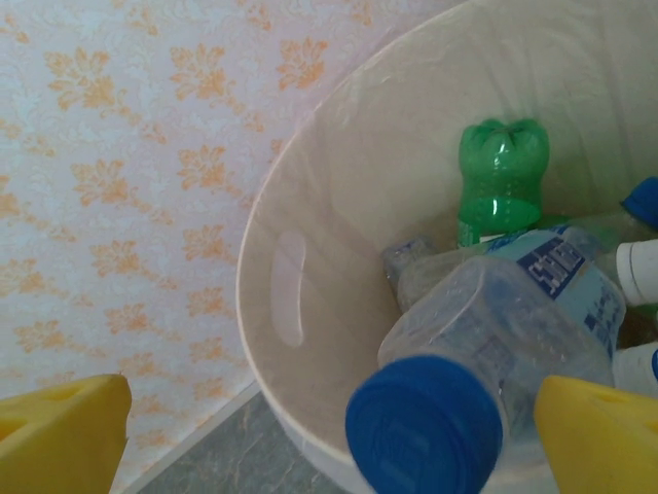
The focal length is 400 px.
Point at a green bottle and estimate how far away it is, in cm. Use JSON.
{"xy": [504, 159], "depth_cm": 28.2}
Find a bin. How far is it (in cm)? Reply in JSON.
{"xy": [364, 179], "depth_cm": 33.2}
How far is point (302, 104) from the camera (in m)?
0.403
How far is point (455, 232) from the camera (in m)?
0.382
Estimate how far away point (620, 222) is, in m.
0.243
